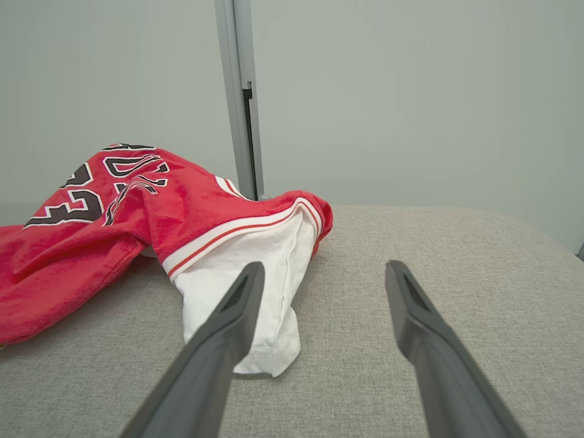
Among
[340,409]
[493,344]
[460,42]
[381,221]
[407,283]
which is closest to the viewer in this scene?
[407,283]

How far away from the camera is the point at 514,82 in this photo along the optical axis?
2.021 feet

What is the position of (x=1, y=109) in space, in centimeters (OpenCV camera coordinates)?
(-68.2, -25.8, 72.7)

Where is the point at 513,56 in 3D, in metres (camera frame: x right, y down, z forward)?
(0.471, -0.348, 0.591)

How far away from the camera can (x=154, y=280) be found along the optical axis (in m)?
0.276

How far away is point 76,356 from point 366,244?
27.0 cm

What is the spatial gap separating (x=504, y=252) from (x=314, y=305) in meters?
0.248

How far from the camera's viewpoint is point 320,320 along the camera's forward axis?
23.6 centimetres

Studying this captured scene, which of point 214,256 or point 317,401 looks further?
point 214,256

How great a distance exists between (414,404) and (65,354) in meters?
0.233

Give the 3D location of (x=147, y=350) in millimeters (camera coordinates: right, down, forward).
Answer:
(-99, 91, 214)

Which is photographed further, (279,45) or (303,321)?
(279,45)

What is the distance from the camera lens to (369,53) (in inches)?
24.19

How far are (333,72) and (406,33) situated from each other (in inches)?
6.52

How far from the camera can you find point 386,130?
0.689 metres

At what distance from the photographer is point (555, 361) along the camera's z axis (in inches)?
7.93

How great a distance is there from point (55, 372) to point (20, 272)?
0.085 meters

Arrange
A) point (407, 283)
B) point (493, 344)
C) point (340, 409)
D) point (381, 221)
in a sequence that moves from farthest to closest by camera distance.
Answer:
1. point (381, 221)
2. point (493, 344)
3. point (340, 409)
4. point (407, 283)

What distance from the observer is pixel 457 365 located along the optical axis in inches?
2.44

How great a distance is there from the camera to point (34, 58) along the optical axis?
66.6cm

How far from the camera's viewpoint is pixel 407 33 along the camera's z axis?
59.0 cm

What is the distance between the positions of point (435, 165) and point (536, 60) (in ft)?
0.986

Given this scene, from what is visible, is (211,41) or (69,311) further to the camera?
(211,41)
